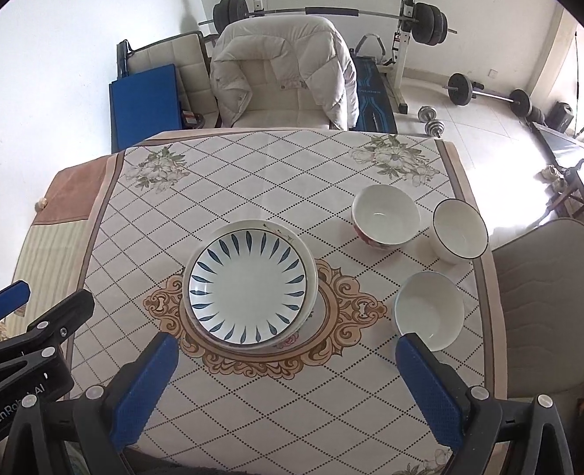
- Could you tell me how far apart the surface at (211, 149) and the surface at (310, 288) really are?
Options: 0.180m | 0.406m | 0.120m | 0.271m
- 0.406m
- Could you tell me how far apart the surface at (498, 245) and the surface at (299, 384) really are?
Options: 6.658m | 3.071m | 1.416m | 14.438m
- 1.416m
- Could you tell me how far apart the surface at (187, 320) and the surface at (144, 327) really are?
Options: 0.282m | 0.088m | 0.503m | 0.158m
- 0.088m
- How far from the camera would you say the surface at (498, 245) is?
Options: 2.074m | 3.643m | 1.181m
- 1.181m
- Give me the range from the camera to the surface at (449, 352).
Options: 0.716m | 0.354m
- 0.354m
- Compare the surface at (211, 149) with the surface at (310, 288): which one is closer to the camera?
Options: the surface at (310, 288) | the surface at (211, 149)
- the surface at (310, 288)
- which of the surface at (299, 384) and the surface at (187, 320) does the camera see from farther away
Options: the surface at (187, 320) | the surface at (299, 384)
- the surface at (187, 320)
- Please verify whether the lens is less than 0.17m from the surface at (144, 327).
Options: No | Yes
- No
